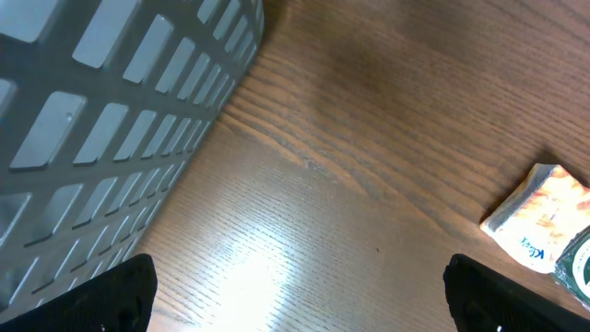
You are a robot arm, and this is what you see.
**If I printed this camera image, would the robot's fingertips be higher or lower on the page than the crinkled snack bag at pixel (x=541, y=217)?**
In the camera image, the robot's fingertips appear lower than the crinkled snack bag at pixel (x=541, y=217).

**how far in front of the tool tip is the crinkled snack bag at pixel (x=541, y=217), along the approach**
12.1 cm in the pointing direction.

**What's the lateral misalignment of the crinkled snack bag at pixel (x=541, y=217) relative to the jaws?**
Probably 19.3 cm to the right.

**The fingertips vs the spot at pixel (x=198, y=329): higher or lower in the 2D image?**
In the 2D image, the fingertips appear higher than the spot at pixel (x=198, y=329).

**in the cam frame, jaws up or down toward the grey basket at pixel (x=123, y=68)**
Up in the wrist-cam view.

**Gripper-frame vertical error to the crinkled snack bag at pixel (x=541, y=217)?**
You'd move 6.6 cm down.

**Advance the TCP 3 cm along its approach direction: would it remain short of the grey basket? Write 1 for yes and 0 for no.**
1

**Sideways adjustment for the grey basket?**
Approximately 6.5 cm to the left.

